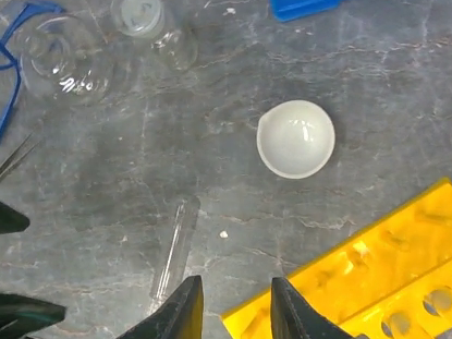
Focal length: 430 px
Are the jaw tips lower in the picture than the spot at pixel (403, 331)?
no
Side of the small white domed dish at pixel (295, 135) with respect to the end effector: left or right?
right
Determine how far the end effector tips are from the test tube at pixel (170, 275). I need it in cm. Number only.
26.8
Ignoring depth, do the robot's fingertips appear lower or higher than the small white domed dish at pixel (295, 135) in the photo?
lower
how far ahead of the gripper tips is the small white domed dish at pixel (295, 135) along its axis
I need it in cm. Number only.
21.6
